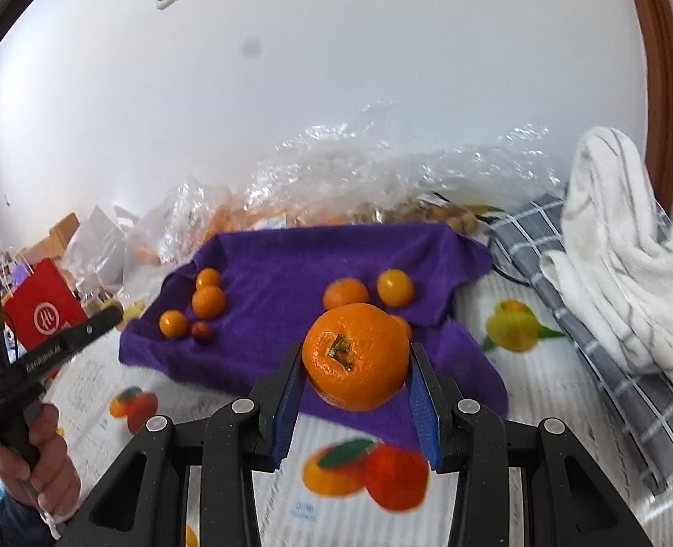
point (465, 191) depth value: 33 cm
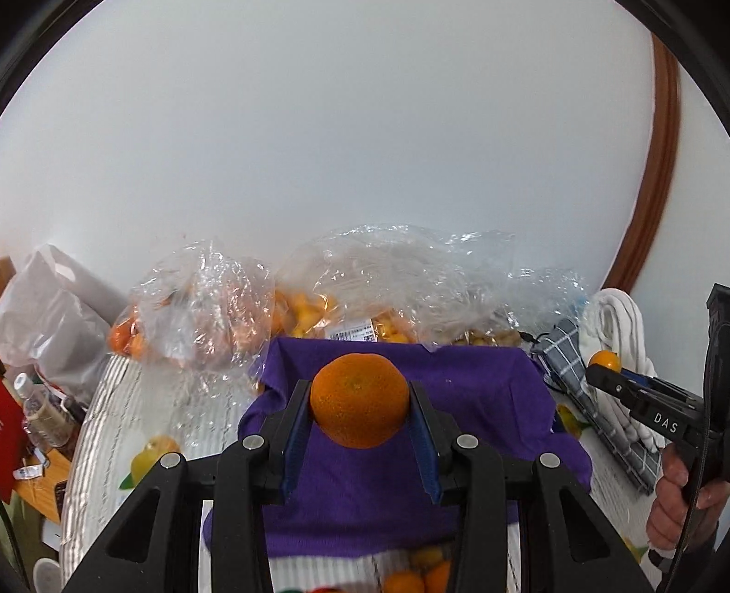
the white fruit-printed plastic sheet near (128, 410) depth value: 20 cm
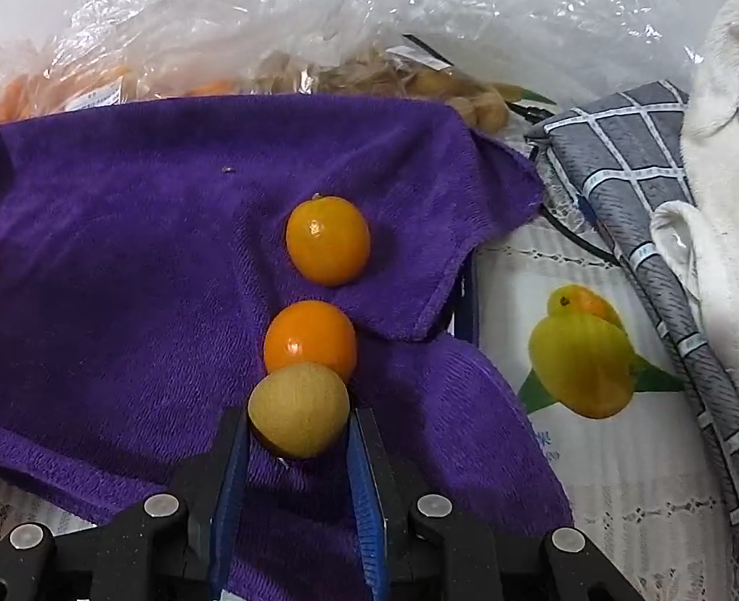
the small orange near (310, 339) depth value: 13 cm
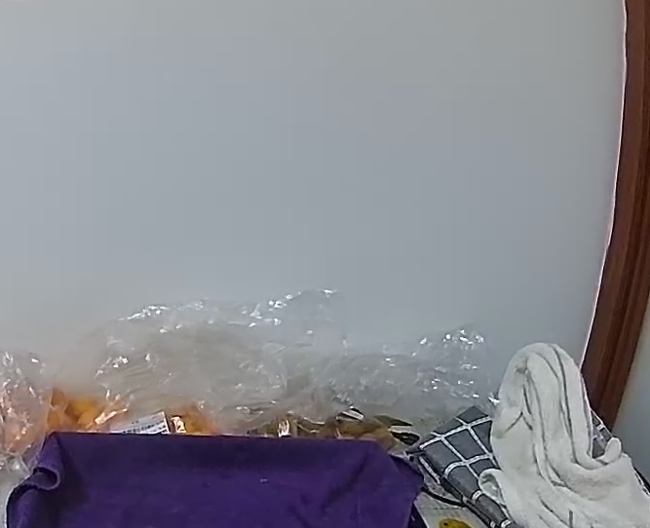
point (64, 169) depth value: 58 cm
